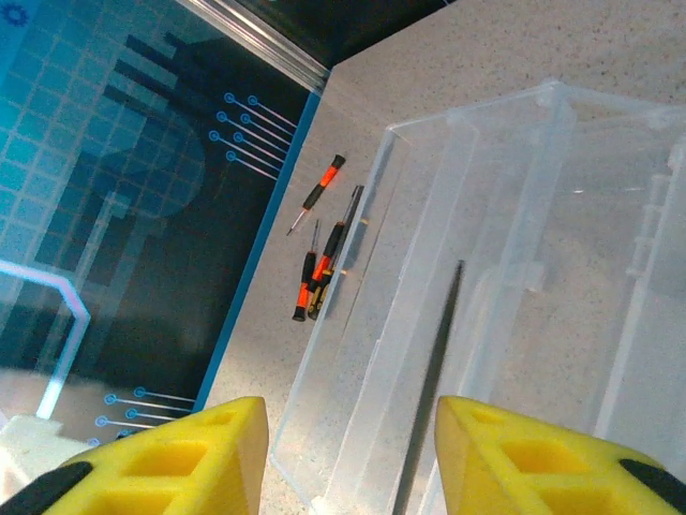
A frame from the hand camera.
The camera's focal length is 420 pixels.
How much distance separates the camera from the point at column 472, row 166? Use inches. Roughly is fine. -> Maybe 10in.
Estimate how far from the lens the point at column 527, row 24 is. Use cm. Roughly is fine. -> I'd say 40cm.
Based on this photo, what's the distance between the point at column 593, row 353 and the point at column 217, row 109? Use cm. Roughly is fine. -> Close to 68cm.
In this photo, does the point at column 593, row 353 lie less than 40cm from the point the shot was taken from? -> yes
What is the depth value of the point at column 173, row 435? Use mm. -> The depth is 72mm.
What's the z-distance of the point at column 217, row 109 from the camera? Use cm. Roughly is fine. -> Around 72cm.
